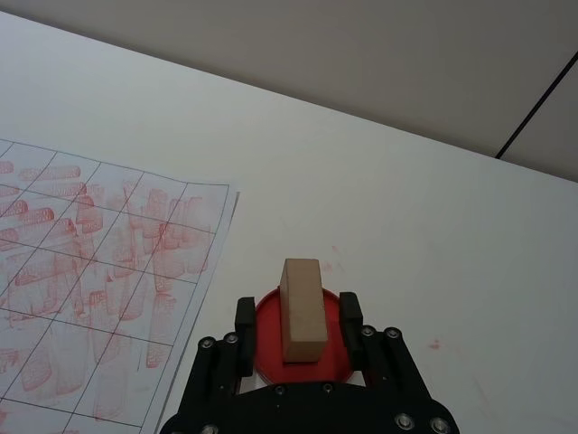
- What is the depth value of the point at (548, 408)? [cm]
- Looks like 20.0 centimeters.
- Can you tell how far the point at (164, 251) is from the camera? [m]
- The depth is 0.229 meters.
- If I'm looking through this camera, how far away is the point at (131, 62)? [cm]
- It's about 33.8 centimeters away.
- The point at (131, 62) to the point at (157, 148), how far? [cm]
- 11.9 centimeters
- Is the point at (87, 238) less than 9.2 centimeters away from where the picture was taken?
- No
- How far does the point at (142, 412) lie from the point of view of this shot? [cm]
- I'd say 17.0 centimeters.
